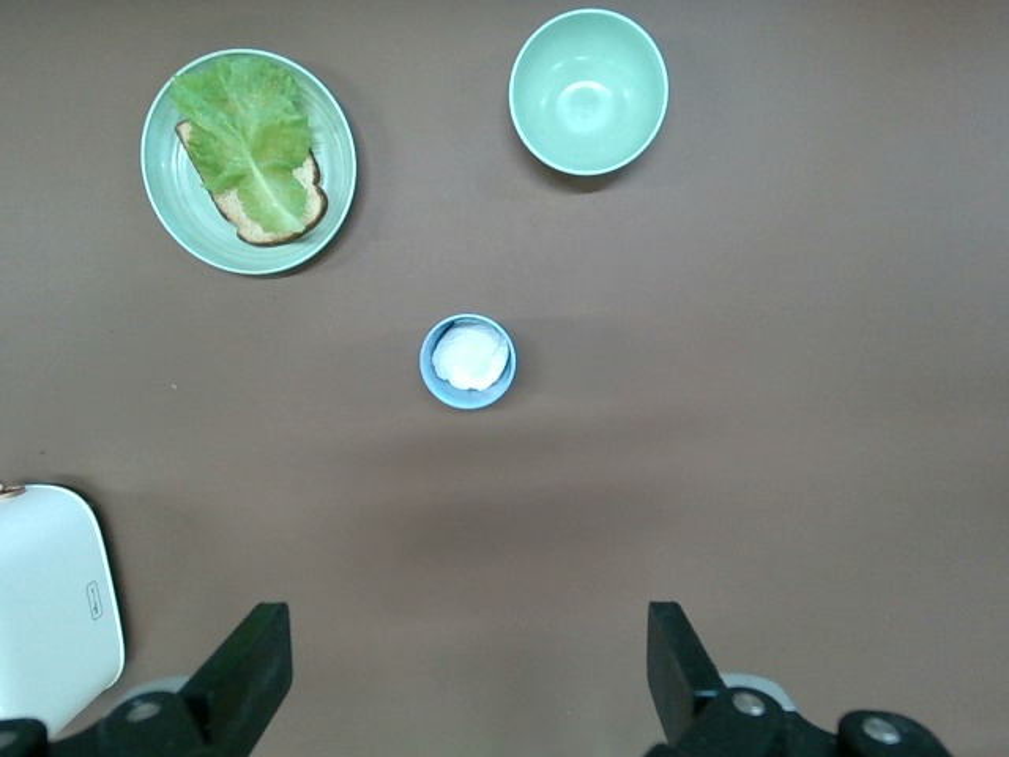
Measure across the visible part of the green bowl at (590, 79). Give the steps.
Physical size: about 13.6 cm
Edges: (510, 91), (667, 91)
Apparent size = 667 - 510 = 157 px
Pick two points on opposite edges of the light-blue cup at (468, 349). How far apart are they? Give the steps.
Physical size: about 8.6 cm
Edges: (468, 313), (468, 409)
Apparent size = 409 - 313 = 96 px
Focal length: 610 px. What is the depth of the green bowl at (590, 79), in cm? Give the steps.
Distance from the camera = focal length * physical size / apparent size = 610 * 13.6 / 157 = 52.8 cm
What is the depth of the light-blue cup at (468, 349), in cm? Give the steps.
Distance from the camera = focal length * physical size / apparent size = 610 * 8.6 / 96 = 54.6 cm
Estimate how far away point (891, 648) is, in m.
0.648
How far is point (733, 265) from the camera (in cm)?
58.8
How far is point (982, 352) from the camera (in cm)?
59.7
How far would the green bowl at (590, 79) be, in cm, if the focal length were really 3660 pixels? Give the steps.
Distance from the camera = focal length * physical size / apparent size = 3660 * 13.6 / 157 = 317.0 cm
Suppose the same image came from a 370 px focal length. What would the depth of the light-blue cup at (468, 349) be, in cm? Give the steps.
Distance from the camera = focal length * physical size / apparent size = 370 * 8.6 / 96 = 33.1 cm
